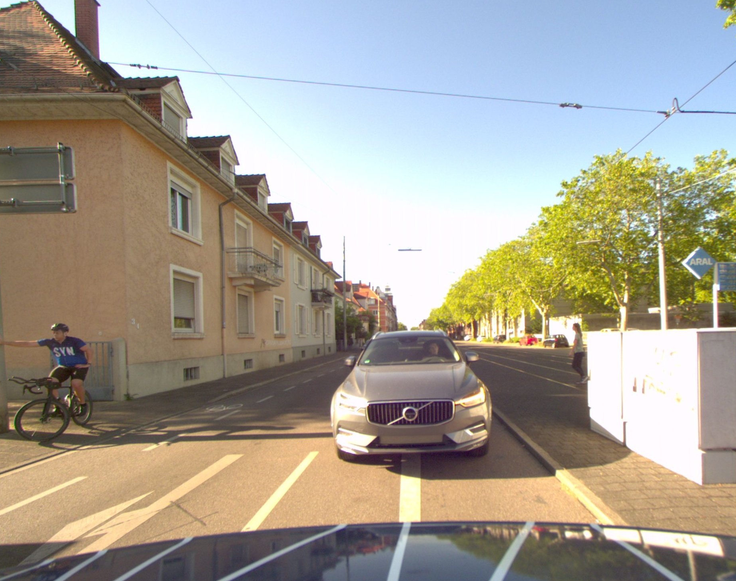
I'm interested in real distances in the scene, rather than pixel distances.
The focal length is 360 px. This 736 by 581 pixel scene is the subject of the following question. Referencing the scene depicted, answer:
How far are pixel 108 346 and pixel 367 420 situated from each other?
356 inches

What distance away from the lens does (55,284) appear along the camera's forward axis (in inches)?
404

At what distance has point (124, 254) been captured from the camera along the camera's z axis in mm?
10272

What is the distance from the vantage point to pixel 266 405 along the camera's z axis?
948 centimetres

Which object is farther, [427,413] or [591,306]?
[591,306]

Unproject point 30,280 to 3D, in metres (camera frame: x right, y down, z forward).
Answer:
(-8.45, -0.16, 10.35)

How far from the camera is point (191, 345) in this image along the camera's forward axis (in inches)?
496

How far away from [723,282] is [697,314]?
823 inches

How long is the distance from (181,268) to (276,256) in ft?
30.1

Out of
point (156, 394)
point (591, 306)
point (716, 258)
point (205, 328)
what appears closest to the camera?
point (156, 394)

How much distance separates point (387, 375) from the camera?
509 centimetres

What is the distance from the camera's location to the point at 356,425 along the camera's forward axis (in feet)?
12.2

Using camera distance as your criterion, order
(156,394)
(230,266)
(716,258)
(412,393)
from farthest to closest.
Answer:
(716,258) > (230,266) > (156,394) > (412,393)

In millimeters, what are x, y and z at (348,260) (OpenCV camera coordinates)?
(-1822, -2849, 38935)

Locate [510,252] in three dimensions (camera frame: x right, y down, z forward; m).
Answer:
(18.56, -4.87, 46.21)

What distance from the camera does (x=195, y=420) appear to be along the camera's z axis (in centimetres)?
820

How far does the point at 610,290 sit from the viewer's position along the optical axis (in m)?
32.4

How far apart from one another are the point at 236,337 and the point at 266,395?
16.6 ft

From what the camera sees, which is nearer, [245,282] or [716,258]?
[245,282]

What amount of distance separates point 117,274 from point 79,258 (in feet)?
3.45

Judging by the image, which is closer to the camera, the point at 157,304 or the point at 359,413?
the point at 359,413

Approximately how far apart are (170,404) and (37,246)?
5.14m

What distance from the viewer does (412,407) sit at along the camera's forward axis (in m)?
3.76
